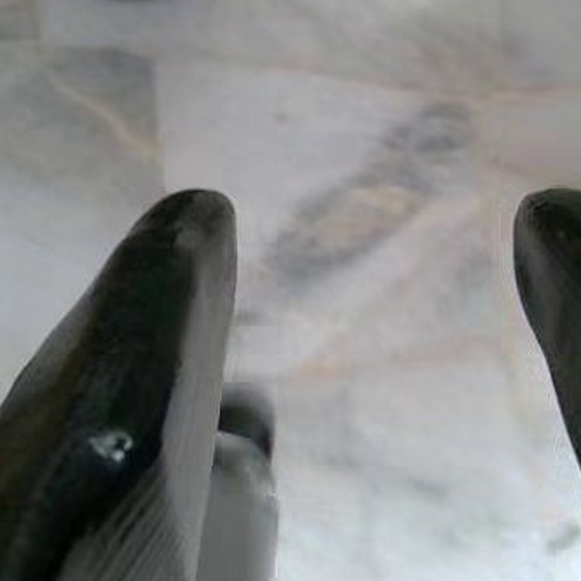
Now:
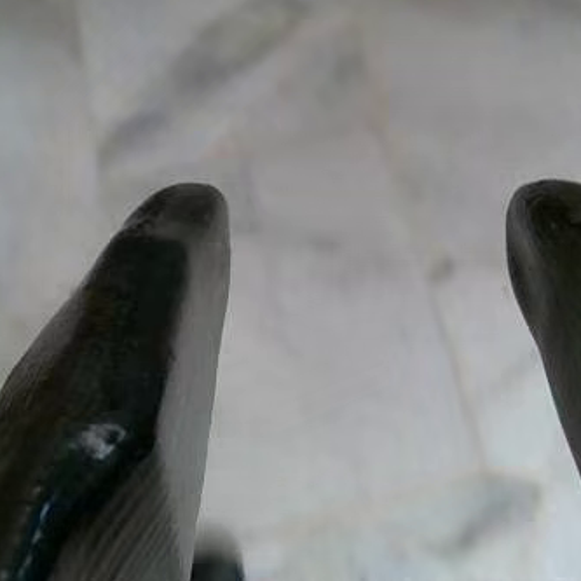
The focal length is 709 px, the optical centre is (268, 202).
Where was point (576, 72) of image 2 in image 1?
out of view
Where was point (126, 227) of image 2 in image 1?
on the gripper
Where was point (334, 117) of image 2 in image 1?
[451, 330]
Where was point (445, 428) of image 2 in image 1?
out of view
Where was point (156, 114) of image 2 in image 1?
[245, 307]
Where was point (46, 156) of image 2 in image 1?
hidden
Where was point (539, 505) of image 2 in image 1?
out of view
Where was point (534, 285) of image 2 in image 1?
on the gripper
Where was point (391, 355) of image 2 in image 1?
out of view
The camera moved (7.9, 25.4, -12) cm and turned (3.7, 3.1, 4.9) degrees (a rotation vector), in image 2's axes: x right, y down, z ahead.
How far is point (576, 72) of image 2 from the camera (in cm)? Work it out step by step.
Match in image 1: out of view, so can't triangulate
Estimated depth ≈ 83.7 cm
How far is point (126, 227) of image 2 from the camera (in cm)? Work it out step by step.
Match in image 1: it moves with the camera, so can't triangulate
Estimated depth ≈ 7.8 cm
